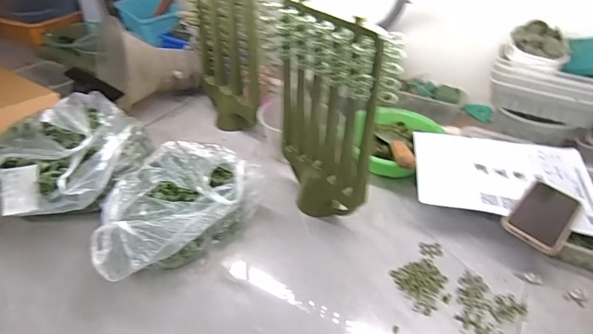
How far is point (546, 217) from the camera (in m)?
0.630
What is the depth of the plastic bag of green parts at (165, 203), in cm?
65.3
